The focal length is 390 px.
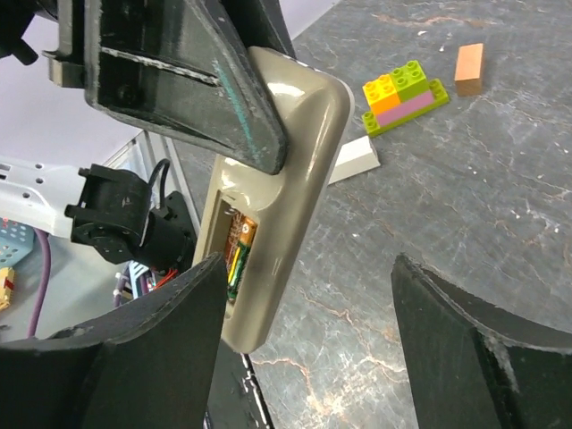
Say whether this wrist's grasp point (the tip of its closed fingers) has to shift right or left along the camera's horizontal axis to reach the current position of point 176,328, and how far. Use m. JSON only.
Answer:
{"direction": "left", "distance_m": 0.035}

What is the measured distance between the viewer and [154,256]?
466 mm

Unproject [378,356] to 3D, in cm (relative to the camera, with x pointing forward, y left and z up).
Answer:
(33.1, -8.1, -12.4)

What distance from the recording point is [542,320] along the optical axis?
0.278 m

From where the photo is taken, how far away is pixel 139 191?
0.432 meters

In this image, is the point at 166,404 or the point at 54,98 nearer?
the point at 166,404

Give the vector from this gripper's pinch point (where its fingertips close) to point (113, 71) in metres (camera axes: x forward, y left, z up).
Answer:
(0.000, 0.074, 0.071)

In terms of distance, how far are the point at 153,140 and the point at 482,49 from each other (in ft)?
1.754

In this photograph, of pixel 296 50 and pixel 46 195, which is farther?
pixel 296 50

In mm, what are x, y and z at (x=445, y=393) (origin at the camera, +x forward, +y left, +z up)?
(87, -37, -42)

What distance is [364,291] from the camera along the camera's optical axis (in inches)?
14.36

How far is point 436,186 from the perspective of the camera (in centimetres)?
37.5

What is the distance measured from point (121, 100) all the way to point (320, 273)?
28.4 cm

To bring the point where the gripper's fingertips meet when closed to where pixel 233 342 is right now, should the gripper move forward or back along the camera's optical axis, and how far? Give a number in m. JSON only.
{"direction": "forward", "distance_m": 0.024}

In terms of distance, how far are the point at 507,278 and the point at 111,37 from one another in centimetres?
31.6

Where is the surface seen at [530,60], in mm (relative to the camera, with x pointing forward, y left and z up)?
(384, -256, 162)

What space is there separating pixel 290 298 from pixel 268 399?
0.099m

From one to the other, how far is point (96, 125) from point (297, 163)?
0.669 metres

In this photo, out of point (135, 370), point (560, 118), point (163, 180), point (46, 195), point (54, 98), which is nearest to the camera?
point (135, 370)

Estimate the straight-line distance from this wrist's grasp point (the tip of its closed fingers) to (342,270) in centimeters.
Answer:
24.6

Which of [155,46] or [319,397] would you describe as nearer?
[155,46]

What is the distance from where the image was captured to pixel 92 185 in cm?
40.8

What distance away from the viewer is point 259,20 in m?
0.153

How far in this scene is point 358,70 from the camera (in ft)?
1.674

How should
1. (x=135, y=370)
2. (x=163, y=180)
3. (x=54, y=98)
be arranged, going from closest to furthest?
(x=135, y=370) → (x=163, y=180) → (x=54, y=98)

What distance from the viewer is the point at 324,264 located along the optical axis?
15.78 inches

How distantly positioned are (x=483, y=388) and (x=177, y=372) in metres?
0.068
